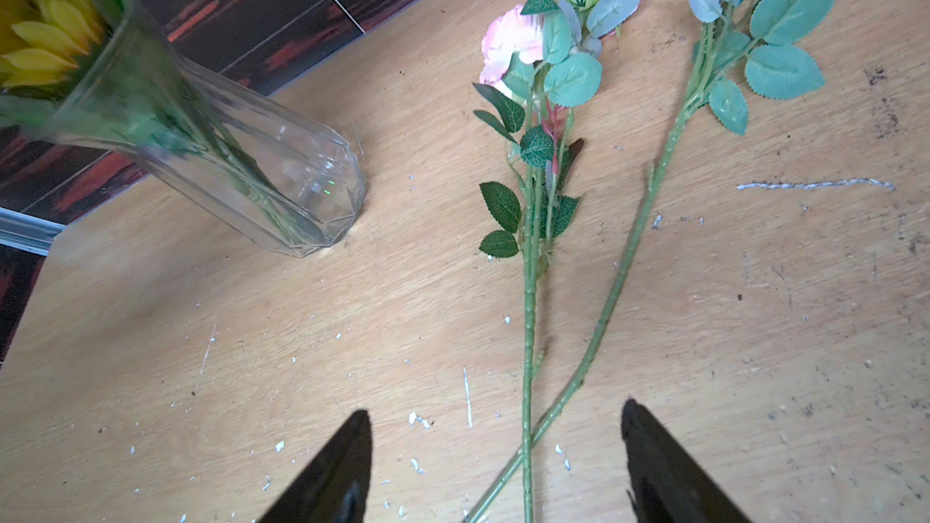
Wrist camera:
What do the fingertips have to move, sideways, up/down and forward/back, to reach the stem at (692, 103) (m)? Number only. Positive means right and up and forward.
(0.120, 0.047, 0.165)
Horizontal alignment with the vase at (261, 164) requires moving which way, left or right?
left
How far must the jaws travel forward to reach the level of the vase (m)? Number only.
0.197
